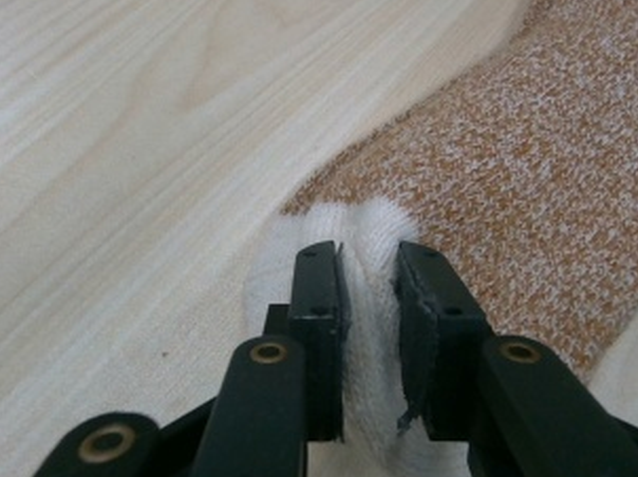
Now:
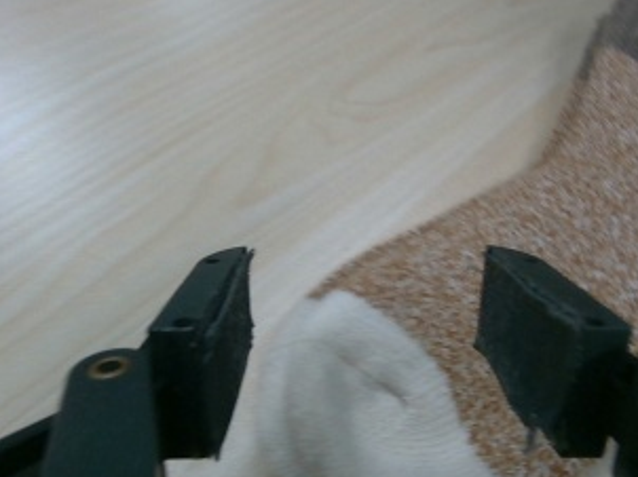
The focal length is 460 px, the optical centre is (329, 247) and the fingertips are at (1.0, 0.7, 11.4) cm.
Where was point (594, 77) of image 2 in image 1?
out of view
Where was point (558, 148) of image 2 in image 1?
[543, 13]
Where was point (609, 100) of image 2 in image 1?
out of view
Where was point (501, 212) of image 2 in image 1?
[490, 81]
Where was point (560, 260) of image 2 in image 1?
[566, 121]
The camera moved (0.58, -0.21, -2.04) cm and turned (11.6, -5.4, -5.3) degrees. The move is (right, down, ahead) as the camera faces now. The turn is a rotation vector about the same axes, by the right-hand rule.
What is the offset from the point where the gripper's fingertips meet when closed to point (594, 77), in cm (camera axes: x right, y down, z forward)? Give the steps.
Match in image 1: out of view, so can't triangulate
Depth by eye: about 23.8 cm
Right of the camera = (x - centre x) * depth / focal length = (594 - 329) * 23.8 / 460 = 13.7 cm
Down from the camera = (y - centre y) * depth / focal length = (77 - 247) * 23.8 / 460 = -8.8 cm
Offset = (right, down, depth) - fingertips = (13.7, -8.8, 23.8) - (1.0, 0.7, 11.4) = (12.7, -9.5, 12.4) cm
If I closed now, would that point be between the fingertips? no
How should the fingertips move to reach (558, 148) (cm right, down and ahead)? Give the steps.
Match in image 1: (543, 13)
Lens distortion: small
With the camera's turn undone = (543, 13) rotated by (-11.6, 5.4, 5.3) degrees = (596, 134)
Parallax in x = 596 - 558 = 38 px
Pixels from centre = 596 - 329 = 267 px
Depth = (focal length * move right - pixels from centre * move ahead) / parallax = (460 * 0.58 - 267 * (-2.04)) / 38 = (266.8 - (-544.68)) / 38 = 811.48 / 38 = 21.4 cm
Right of the camera = (x - centre x) * depth / focal length = (558 - 329) * 21.4 / 460 = 10.7 cm
Down from the camera = (y - centre y) * depth / focal length = (148 - 247) * 21.4 / 460 = -4.6 cm
Offset = (right, down, depth) - fingertips = (10.7, -4.6, 21.4) - (1.0, 0.7, 11.4) = (9.7, -5.3, 10.0) cm
If I closed now, would that point be between the fingertips? no
